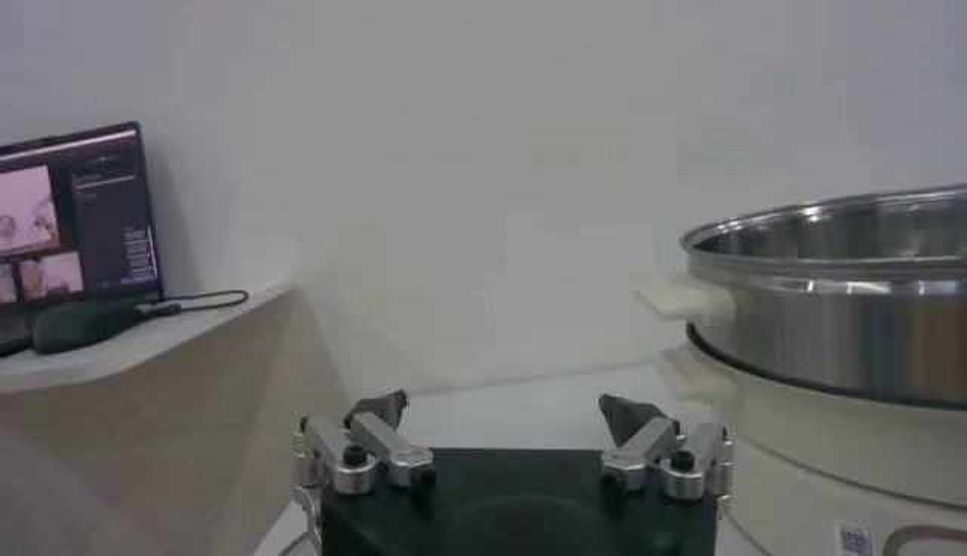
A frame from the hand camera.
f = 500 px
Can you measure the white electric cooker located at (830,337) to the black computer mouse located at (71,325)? 0.622 m.
